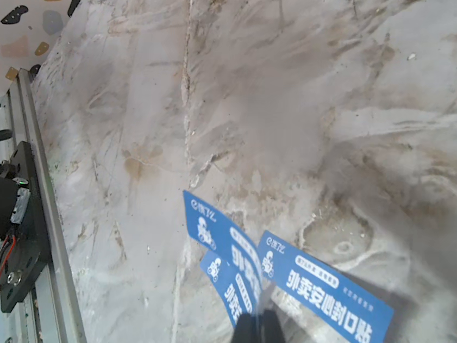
Determine whether the blue label @ column 350, row 309 is narrower than 0.84 cm.

No.

Work out how far the blue label @ column 350, row 309 is from the camera's viewpoint. [centimeters]

14.9

